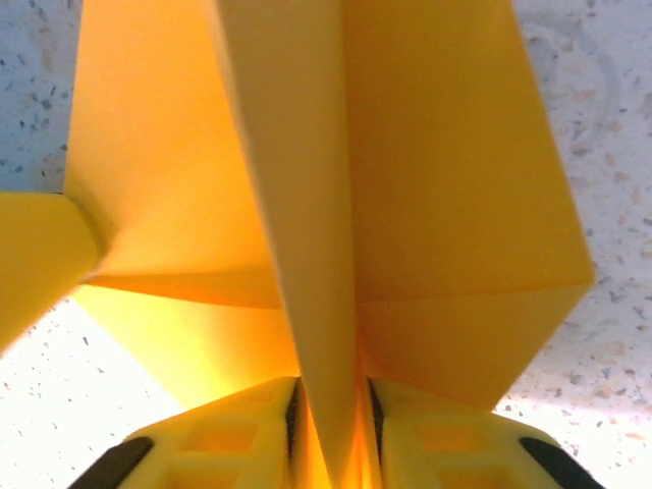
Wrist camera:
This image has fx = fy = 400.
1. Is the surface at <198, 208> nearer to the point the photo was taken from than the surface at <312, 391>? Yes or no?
No
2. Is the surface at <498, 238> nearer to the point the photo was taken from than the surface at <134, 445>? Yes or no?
No
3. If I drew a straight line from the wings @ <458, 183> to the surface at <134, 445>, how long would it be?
73 mm
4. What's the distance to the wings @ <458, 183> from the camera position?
80 mm
